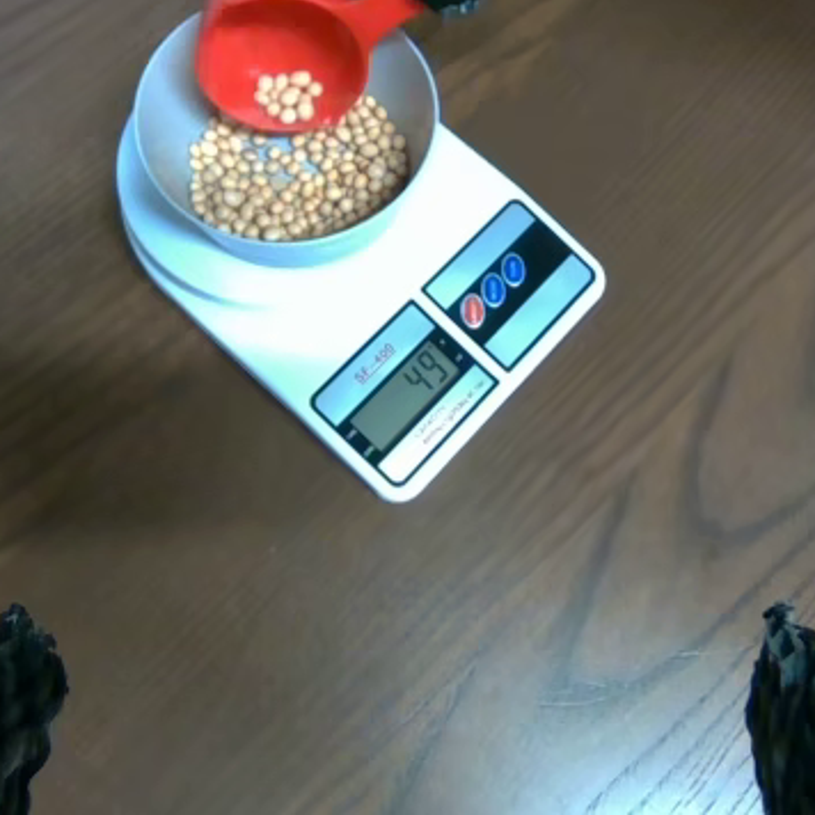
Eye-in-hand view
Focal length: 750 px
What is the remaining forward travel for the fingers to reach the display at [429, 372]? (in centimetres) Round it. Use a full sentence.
Moving straight along its axis, the tool tip reaches the level of the display at [429, 372] after 24cm.
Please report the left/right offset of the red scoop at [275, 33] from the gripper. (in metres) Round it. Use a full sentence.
The arm's lateral step to align the jaws with the red scoop at [275, 33] is 0.05m to the left.
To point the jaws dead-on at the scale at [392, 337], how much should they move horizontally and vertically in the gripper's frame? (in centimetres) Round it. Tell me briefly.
Move the gripper 1cm to the left and 5cm down.
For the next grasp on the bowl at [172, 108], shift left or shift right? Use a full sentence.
In the photo, the bowl at [172, 108] is found to the left of the gripper.
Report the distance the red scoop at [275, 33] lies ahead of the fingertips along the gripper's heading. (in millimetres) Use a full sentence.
Only counting the approach direction, the red scoop at [275, 33] is forward of the fingertip plane by 242mm.
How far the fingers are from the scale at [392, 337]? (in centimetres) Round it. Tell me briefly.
The scale at [392, 337] lies roughly 25cm from the fingertips.
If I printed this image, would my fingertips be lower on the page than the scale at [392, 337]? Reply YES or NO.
YES.
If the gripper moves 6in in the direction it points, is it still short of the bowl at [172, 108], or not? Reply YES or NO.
YES
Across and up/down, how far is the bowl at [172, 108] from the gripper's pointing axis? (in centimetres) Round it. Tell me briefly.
The gripper should go 10cm to the left and 5cm up.
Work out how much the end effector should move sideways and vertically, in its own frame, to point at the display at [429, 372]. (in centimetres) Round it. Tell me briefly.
Move 1cm to the right and 6cm down.
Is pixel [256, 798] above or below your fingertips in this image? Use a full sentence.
In the image, pixel [256, 798] is below the fingertips.
